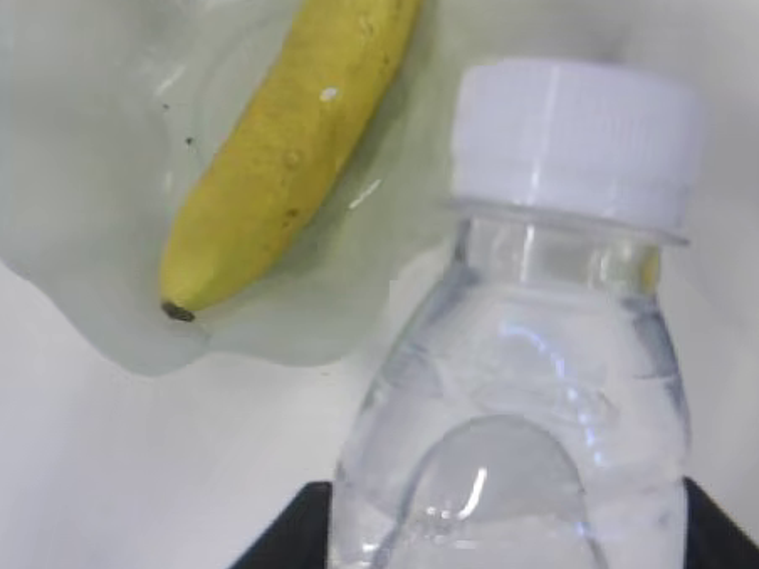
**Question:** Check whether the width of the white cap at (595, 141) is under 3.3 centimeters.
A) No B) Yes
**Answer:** B) Yes

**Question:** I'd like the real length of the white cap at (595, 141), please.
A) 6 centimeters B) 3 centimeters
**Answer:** B) 3 centimeters

